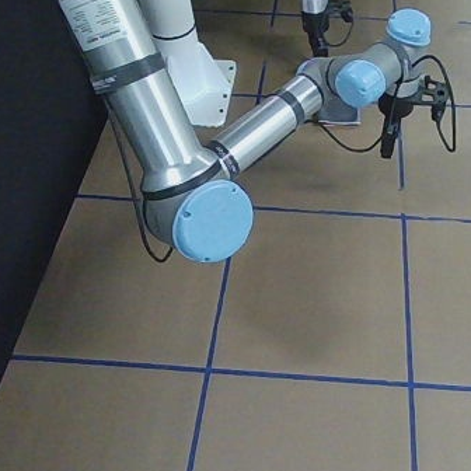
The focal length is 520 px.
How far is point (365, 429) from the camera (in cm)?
95.9
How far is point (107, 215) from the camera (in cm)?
123.5
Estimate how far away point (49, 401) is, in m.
0.99
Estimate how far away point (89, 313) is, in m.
1.09
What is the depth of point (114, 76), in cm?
62.3
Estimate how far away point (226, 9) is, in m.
1.73
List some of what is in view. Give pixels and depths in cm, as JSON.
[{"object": "pink towel with white edge", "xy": [335, 111], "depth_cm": 143.0}]
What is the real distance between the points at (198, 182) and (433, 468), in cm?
65.7
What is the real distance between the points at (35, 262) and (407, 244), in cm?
90.8
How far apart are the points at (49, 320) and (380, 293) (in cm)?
70.0
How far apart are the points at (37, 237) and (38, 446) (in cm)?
53.7
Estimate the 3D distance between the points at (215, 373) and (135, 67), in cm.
62.4
